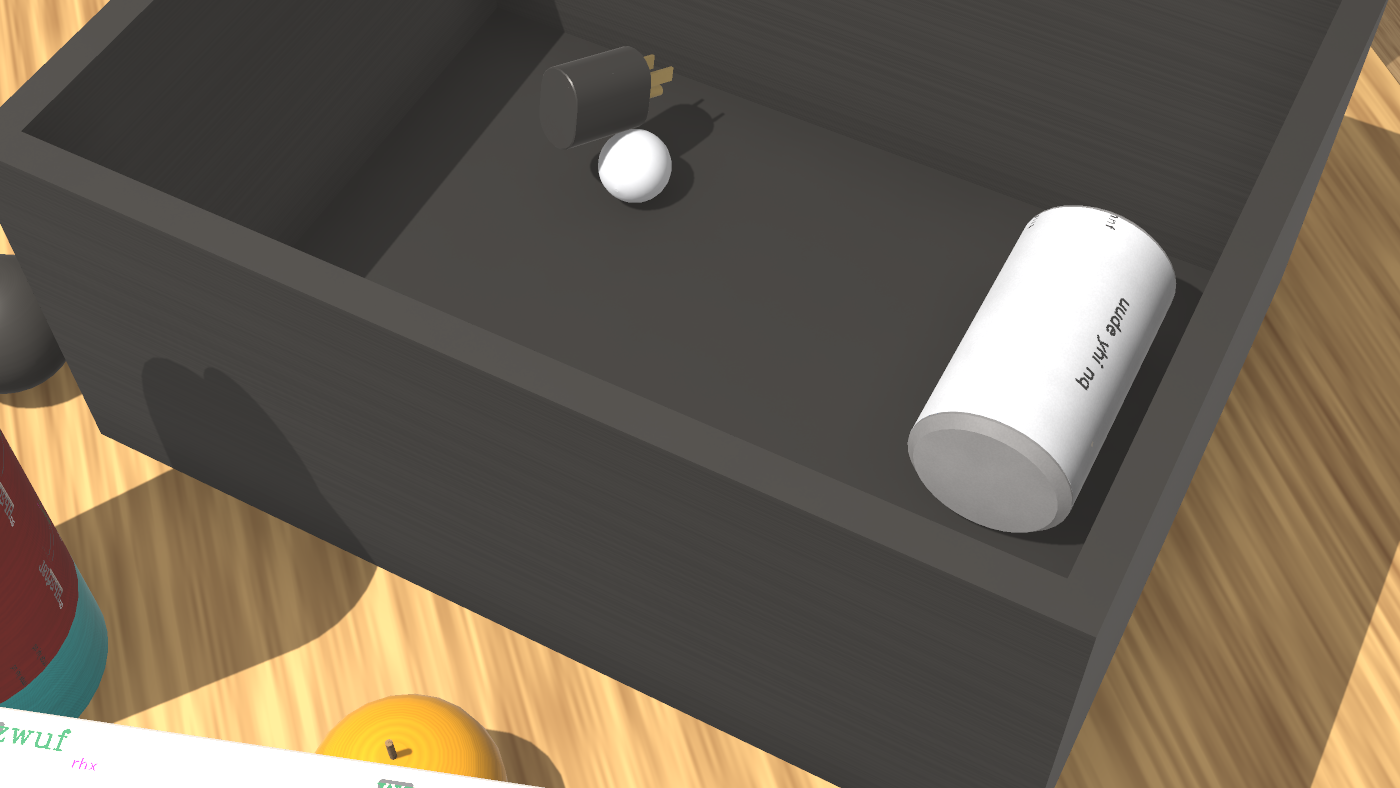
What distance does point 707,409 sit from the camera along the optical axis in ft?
2.481

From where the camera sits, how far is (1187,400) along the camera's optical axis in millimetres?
551

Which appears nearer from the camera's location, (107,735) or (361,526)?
(107,735)

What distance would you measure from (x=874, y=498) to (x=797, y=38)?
1.101 feet

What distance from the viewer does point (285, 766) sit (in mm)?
443

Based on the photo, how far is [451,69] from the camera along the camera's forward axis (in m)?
0.872

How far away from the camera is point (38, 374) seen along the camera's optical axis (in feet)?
2.445

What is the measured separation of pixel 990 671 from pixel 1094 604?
4.9 cm

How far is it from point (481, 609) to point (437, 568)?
0.079 feet

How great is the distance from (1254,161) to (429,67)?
0.370m

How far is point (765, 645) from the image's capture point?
1.990 feet

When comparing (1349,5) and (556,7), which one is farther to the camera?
(556,7)

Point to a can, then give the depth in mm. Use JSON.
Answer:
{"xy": [1043, 370], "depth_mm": 684}

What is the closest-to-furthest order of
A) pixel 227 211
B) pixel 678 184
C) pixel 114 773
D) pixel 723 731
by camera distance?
pixel 114 773
pixel 723 731
pixel 227 211
pixel 678 184

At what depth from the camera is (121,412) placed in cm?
72.8

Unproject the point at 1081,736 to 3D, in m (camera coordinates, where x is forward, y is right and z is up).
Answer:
(0.673, 0.138, -0.124)

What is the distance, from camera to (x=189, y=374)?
26.32 inches

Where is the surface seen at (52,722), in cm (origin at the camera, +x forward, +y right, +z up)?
(45.1, -15.7, -8.0)
